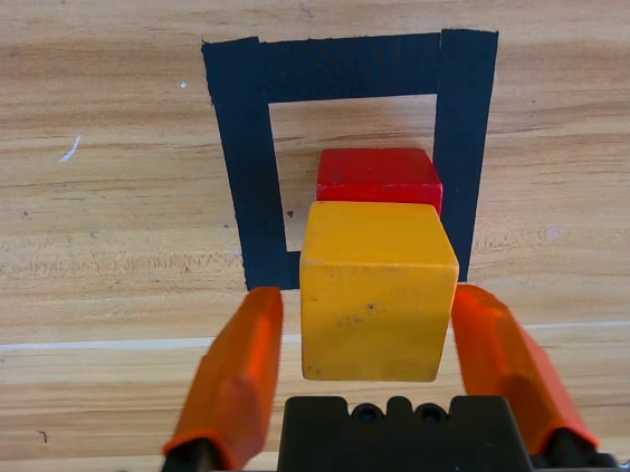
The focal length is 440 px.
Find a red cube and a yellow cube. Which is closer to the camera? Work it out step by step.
Red cube: at (378, 177), depth: about 13.9 cm
Yellow cube: at (378, 290), depth: about 10.9 cm
Depths: 10.9 < 13.9
Answer: yellow cube
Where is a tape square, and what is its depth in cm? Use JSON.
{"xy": [350, 67], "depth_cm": 15.4}
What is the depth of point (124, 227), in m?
0.186
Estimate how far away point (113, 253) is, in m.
0.193
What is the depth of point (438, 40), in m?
0.150
